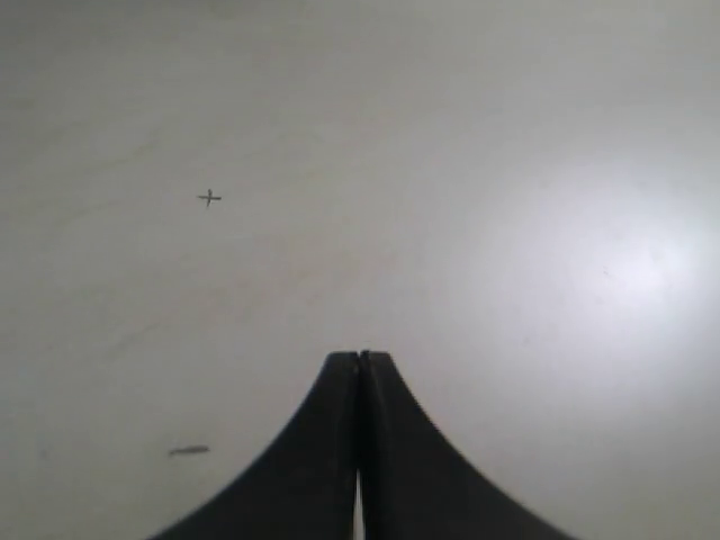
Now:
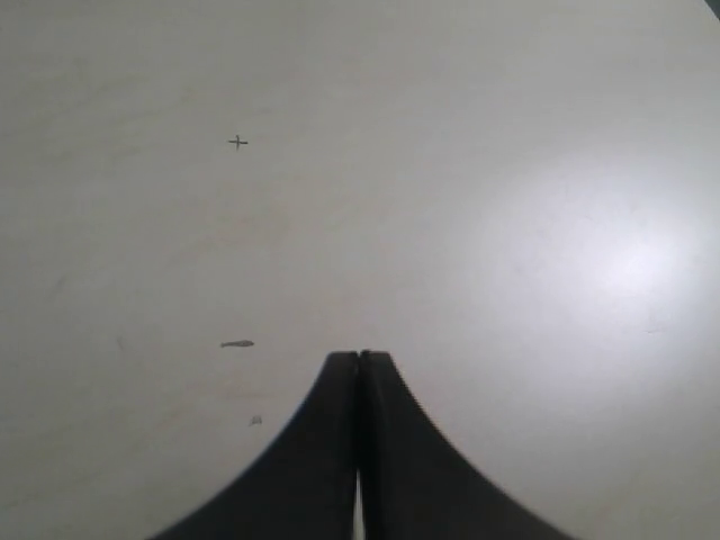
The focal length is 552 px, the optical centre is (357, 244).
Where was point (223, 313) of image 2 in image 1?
[168, 416]
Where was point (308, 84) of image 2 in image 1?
[294, 123]
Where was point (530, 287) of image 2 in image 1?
[534, 362]
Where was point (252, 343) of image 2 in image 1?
[201, 453]
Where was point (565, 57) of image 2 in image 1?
[588, 84]
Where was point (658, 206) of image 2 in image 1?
[682, 257]
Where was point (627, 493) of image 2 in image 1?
out of view
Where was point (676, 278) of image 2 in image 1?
[697, 343]
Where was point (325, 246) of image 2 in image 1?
[299, 323]
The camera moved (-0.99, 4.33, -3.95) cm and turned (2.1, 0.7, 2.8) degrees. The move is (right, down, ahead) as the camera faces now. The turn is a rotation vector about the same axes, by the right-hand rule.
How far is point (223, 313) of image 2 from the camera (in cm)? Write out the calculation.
In image 1: (168, 416)
Lens distortion: small
With the camera's turn undone = (168, 416) rotated by (-2.1, -0.7, -2.8) degrees = (167, 449)
Shift in y = 449 - 313 = 136 px
Pixels from centre = 449 - 244 = 205 px
Depth = (focal length * move down - pixels from centre * move ahead) / shift = (552 * 4.33 - 205 * (-3.95)) / 136 = (2390.16 - (-809.75)) / 136 = 3199.91 / 136 = 23.5 cm
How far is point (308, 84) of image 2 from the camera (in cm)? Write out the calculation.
In image 1: (294, 123)
Lens distortion: small
With the camera's turn undone = (294, 123) rotated by (-2.1, -0.7, -2.8) degrees = (282, 147)
Shift in y = 147 - 84 = 63 px
Pixels from centre = 147 - 244 = -97 px
Depth = (focal length * move down - pixels from centre * move ahead) / shift = (552 * 4.33 - (-97) * (-3.95)) / 63 = (2390.16 - 383.15) / 63 = 2007.01 / 63 = 31.9 cm
